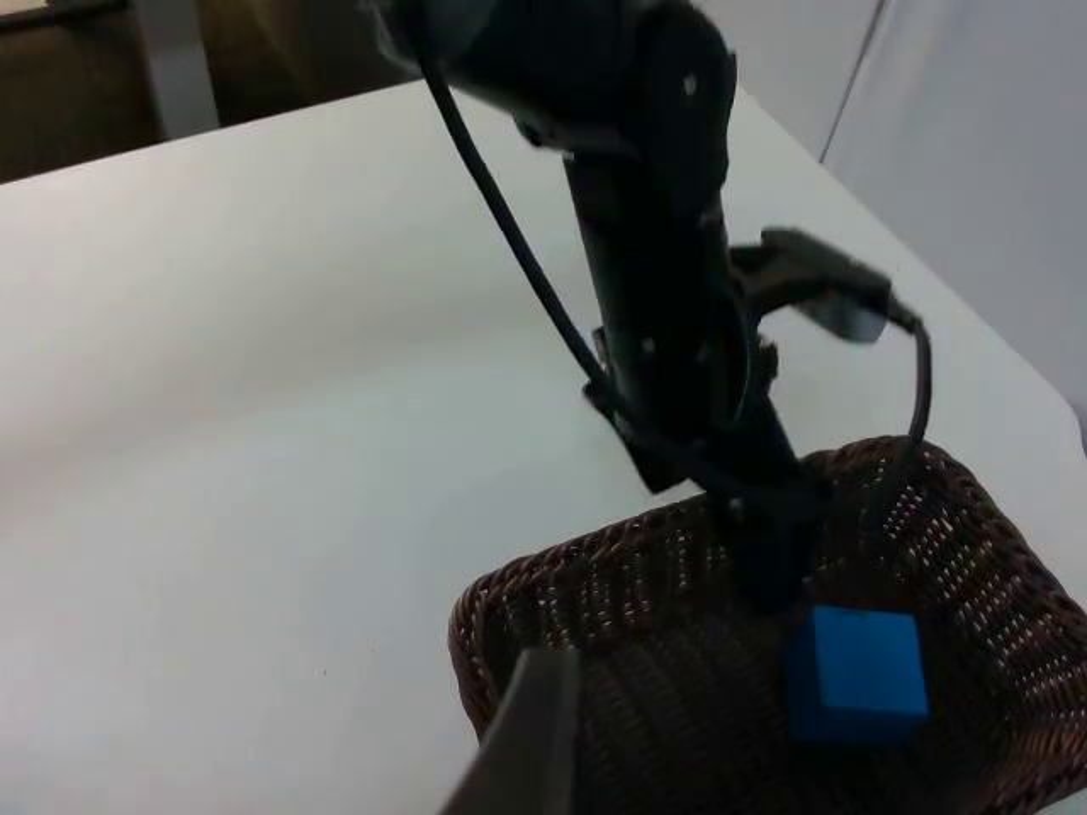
The picture puts the small blue block at a depth of 0.479 meters.
The camera is separated from the wicker by 0.514 meters.
Side to side, the width of the small blue block is about 0.064 meters.
